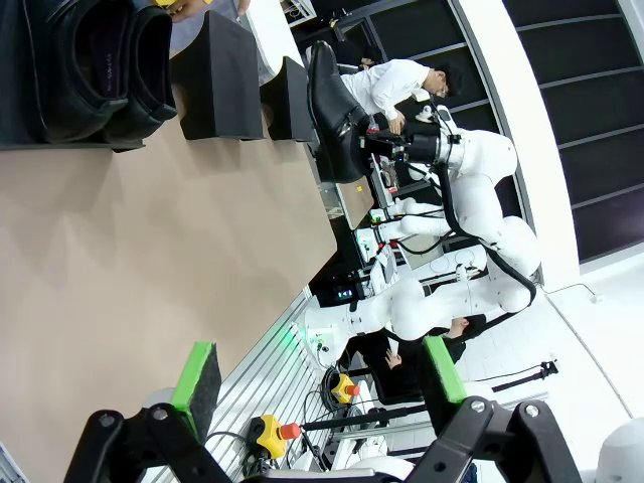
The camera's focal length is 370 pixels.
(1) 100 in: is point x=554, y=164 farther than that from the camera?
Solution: Yes.
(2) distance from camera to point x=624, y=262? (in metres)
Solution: 3.41 m.
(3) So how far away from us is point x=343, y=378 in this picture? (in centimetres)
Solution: 120 cm.
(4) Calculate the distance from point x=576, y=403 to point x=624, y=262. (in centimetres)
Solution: 246 cm.
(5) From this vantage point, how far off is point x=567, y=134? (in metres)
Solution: 3.40 m.
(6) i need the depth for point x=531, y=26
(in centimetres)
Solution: 315 cm.
